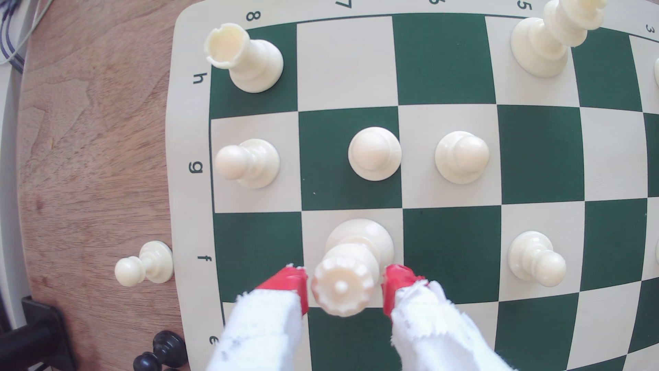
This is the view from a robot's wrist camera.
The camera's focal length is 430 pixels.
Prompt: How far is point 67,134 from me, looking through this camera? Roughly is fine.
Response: 0.17 meters

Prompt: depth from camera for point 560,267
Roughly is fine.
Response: 0.12 meters

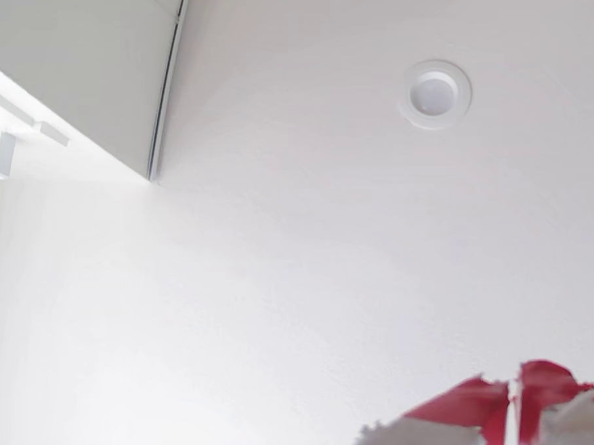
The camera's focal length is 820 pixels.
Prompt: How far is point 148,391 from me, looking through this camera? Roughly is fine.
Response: 1.25 meters

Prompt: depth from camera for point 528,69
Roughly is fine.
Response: 1.18 meters

